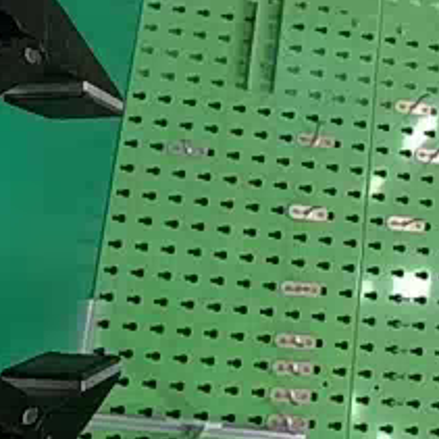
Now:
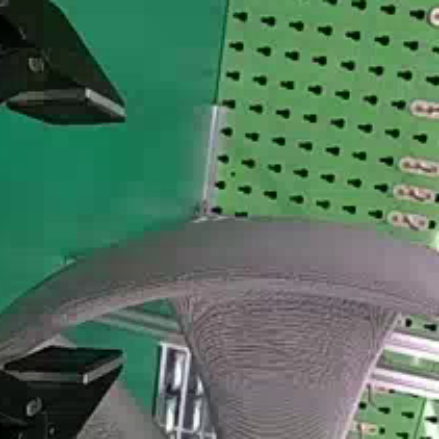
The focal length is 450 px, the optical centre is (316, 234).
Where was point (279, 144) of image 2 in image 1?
[158, 332]
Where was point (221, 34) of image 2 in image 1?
[99, 234]
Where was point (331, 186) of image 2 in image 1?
[212, 368]
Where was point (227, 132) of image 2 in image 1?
[104, 323]
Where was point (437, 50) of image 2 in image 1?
[299, 238]
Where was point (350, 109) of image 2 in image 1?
[225, 293]
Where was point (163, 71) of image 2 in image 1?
[28, 277]
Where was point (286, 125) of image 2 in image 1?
[163, 315]
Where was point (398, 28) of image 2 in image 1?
[262, 221]
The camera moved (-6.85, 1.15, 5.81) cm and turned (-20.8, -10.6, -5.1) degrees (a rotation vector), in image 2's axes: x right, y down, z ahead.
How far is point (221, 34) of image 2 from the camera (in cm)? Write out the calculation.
Match in image 1: (99, 234)
Lens distortion: small
Corrected for the turn = (99, 234) rotated by (20.8, 10.6, 5.1) degrees = (191, 53)
Disparity in x = 191 - 221 = -30 px
Pixels from centre = 191 - 316 = -125 px
Depth = (focal length * move right - pixels from centre * move ahead) / disparity = (450 * (-6.85) - (-125) * 5.81) / (-30) = (-3082.5 - (-726.25)) / (-30) = -2356.25 / (-30) = 78.5 cm
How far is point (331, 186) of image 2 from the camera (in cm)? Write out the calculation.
Match in image 1: (212, 368)
Lens distortion: small
Corrected for the turn = (212, 368) rotated by (20.8, 10.6, 5.1) degrees = (296, 194)
Disparity in x = 296 - 331 = -35 px
Pixels from centre = 296 - 316 = -20 px
Depth = (focal length * move right - pixels from centre * move ahead) / disparity = (450 * (-6.85) - (-20) * 5.81) / (-35) = (-3082.5 - (-116.2)) / (-35) = -2966.3 / (-35) = 84.8 cm
